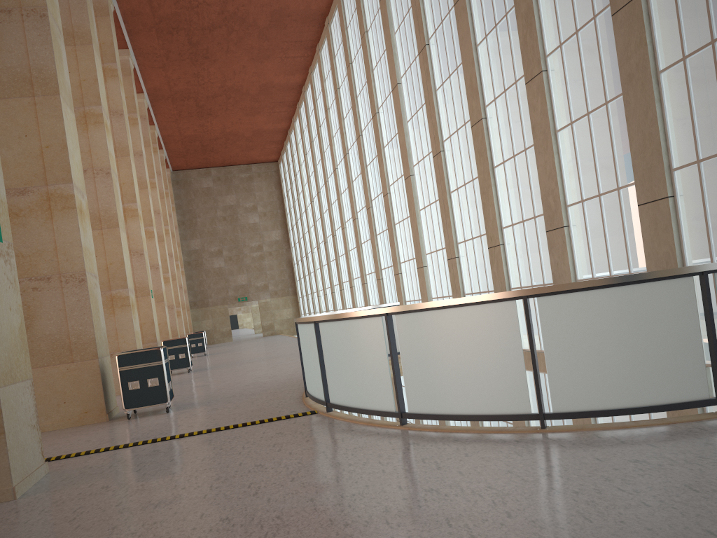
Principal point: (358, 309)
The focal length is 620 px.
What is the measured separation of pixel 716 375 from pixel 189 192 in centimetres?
5891

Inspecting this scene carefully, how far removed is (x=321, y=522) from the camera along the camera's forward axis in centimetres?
551

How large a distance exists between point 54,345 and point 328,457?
9.26 m

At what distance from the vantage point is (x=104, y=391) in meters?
14.6

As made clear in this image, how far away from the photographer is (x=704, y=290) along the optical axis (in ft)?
23.6

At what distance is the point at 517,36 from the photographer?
14.9m

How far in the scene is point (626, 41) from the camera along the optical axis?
11058mm

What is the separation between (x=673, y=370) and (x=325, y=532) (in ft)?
15.0

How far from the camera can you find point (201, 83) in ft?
131

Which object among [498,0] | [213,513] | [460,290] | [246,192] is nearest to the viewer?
[213,513]

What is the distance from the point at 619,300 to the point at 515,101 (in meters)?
9.60

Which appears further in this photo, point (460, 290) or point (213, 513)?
point (460, 290)

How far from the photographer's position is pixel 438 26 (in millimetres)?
19287

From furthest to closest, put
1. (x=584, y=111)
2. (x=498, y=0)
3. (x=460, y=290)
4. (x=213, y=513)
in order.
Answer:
(x=460, y=290)
(x=498, y=0)
(x=584, y=111)
(x=213, y=513)

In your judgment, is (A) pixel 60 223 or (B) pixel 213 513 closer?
(B) pixel 213 513

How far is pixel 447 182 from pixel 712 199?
36.1 feet

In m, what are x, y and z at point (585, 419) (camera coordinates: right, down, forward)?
(5.16, 2.49, 14.07)

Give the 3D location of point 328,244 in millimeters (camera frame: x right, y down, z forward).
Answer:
(-2051, -4514, 42713)

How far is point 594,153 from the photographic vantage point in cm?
1260

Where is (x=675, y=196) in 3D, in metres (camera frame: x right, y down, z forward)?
(5.42, -1.93, 10.59)

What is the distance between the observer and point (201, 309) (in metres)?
60.9

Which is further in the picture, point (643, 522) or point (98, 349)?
point (98, 349)

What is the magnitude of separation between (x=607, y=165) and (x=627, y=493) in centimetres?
881
